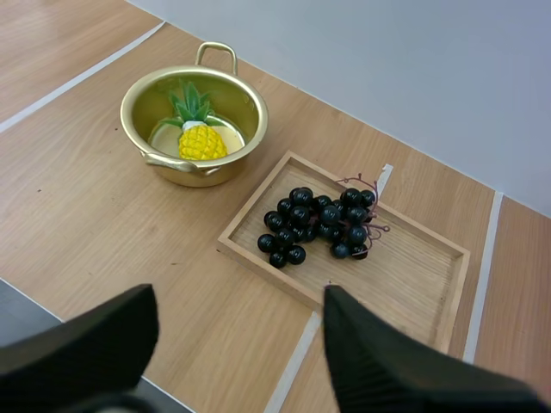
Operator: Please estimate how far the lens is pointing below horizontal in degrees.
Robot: 57°.
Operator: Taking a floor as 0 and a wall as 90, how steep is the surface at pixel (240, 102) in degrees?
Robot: 83°.
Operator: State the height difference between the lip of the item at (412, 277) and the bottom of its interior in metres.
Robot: 0.015 m.
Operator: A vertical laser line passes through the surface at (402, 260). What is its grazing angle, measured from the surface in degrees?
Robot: 89°.
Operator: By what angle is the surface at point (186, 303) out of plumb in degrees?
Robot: 90°.
